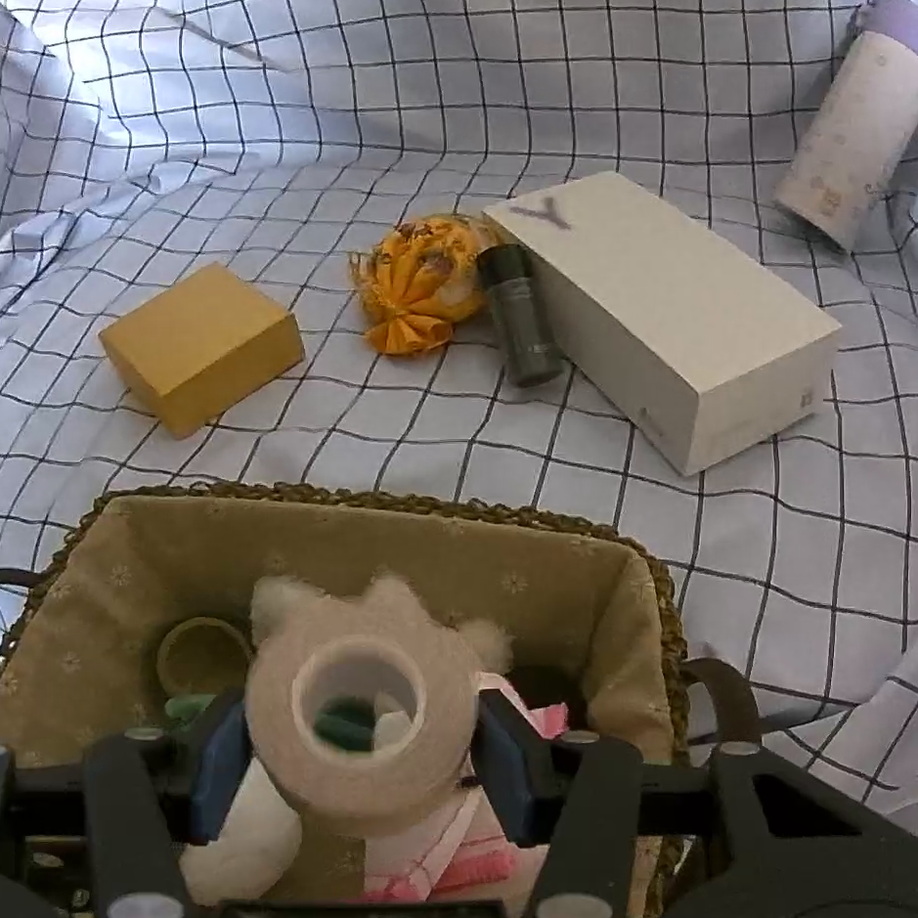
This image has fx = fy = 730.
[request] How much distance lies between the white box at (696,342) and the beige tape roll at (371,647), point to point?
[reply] 22.1 cm
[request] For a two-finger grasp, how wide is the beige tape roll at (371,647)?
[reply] 4.0 cm
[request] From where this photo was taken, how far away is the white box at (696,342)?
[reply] 27.0 cm
